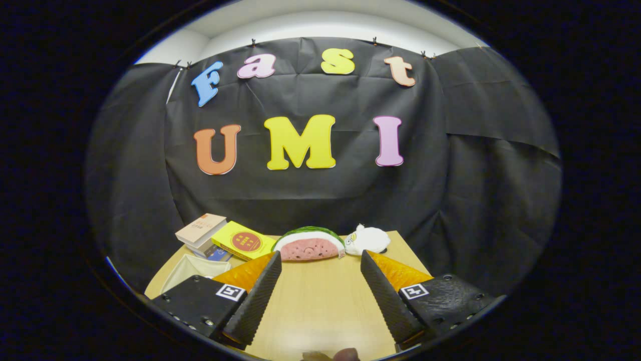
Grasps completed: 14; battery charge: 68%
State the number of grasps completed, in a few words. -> 14 grasps
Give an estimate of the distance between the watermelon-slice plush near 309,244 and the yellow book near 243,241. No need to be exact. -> about 295 millimeters
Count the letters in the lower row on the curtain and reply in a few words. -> Three letters
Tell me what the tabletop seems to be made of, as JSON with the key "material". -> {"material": "wood"}
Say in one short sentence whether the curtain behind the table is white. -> No, the curtain is black.
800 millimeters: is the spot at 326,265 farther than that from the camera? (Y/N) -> N
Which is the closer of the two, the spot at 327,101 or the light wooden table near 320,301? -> the light wooden table near 320,301
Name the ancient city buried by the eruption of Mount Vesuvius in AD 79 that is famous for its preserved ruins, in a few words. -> Pompeii
